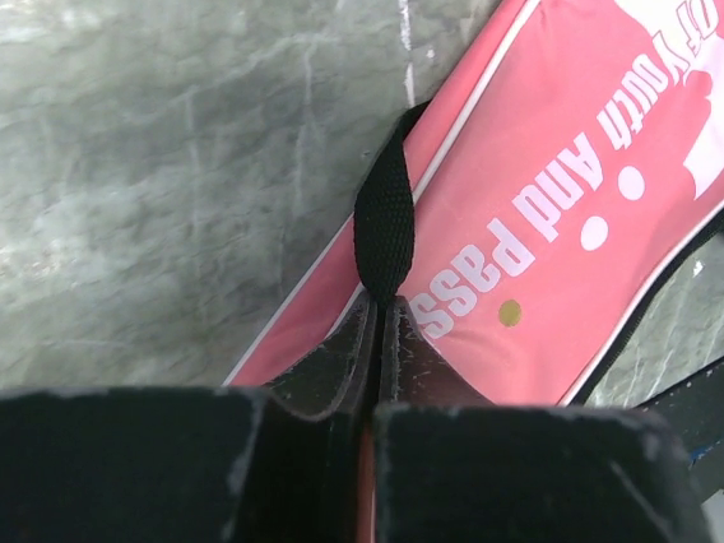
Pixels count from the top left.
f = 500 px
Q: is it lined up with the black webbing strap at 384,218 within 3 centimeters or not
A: yes
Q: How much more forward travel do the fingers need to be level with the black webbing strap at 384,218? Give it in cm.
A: roughly 2.4 centimeters
